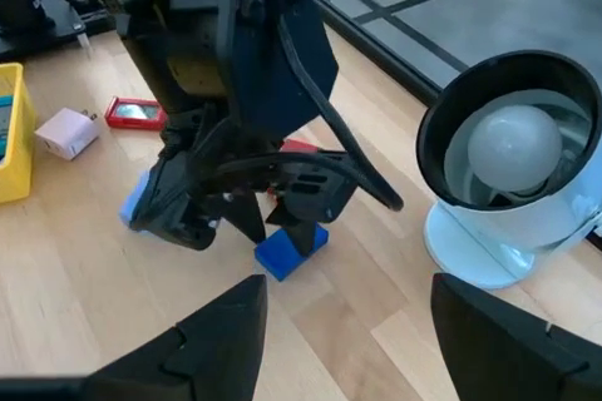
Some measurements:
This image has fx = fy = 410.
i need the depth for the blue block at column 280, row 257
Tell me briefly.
Around 0.36 metres.
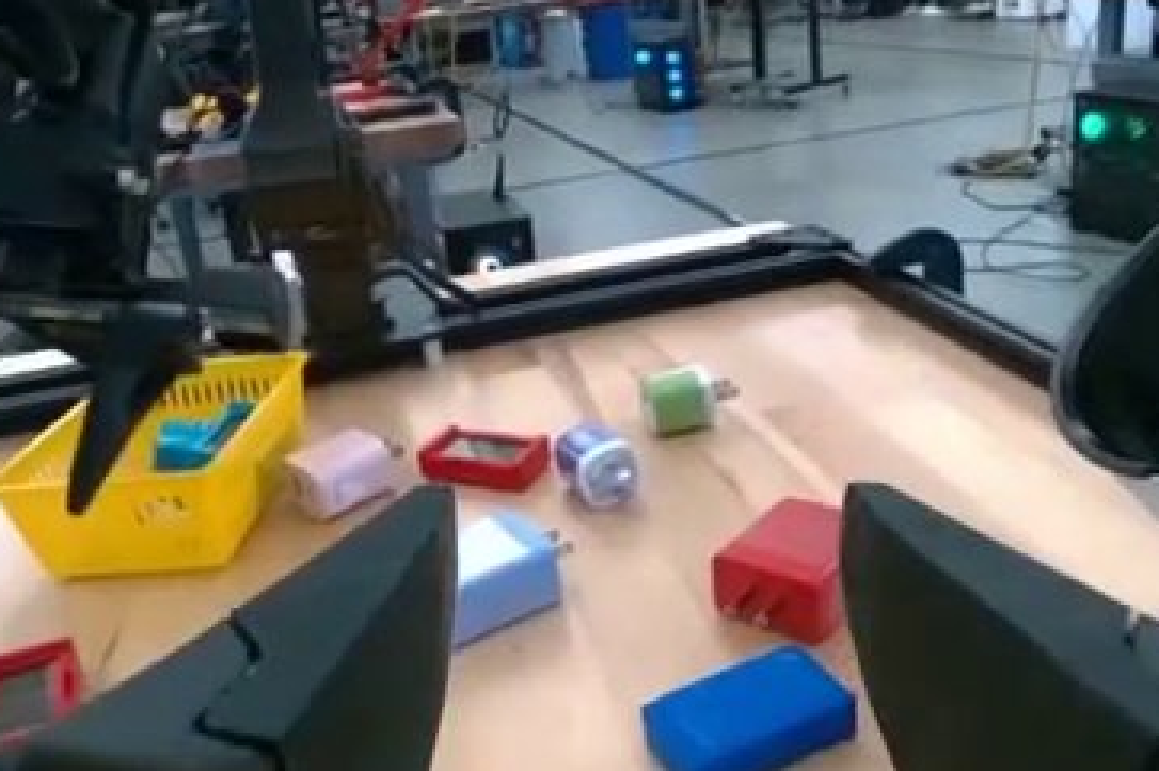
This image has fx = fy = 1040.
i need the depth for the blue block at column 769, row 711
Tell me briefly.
Around 0.33 metres.
